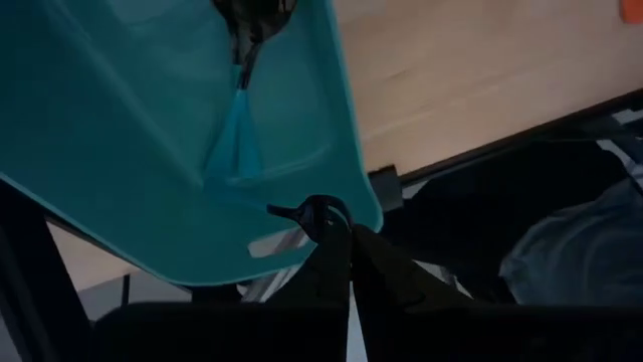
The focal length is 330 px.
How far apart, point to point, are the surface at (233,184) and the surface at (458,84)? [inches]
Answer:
7.2 in.
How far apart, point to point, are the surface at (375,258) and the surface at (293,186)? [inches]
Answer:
6.7 in.
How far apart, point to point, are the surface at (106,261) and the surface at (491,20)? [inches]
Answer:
15.4 in.
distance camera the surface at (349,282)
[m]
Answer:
0.067 m.
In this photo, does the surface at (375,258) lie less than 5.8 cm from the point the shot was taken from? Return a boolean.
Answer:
False
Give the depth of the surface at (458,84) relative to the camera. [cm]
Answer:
23.2 cm.
